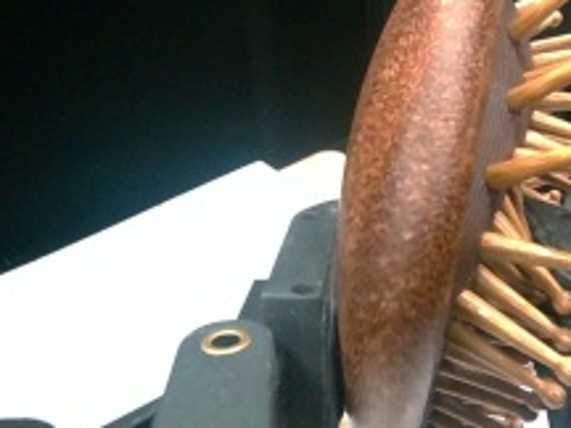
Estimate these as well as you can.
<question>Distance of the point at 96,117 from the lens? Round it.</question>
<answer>approx. 110 centimeters</answer>
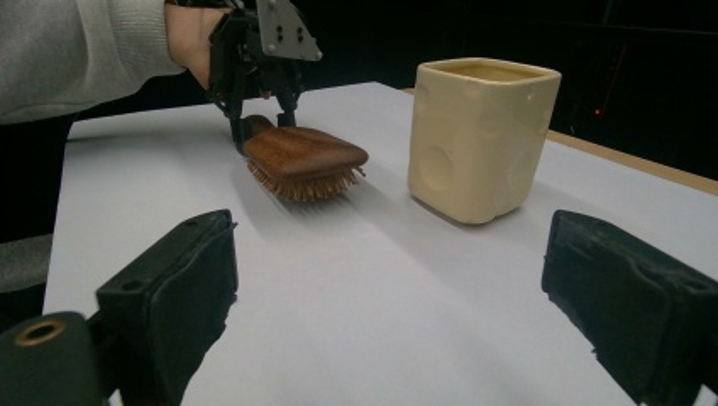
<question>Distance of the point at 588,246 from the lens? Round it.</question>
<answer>approx. 8 centimeters</answer>
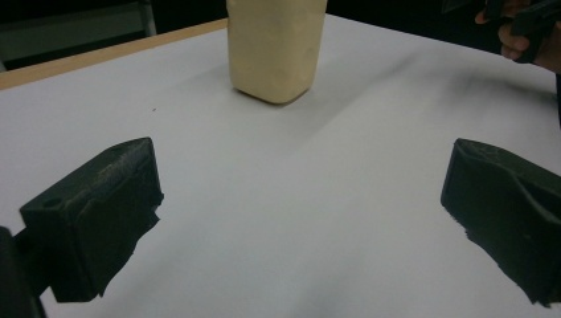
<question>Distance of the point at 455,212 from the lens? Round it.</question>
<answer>approx. 8 centimeters</answer>
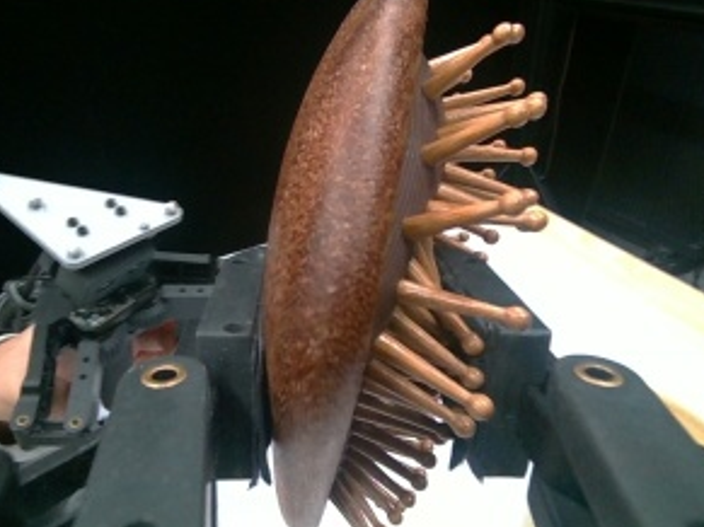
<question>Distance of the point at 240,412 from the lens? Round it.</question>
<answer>approx. 8 centimeters</answer>
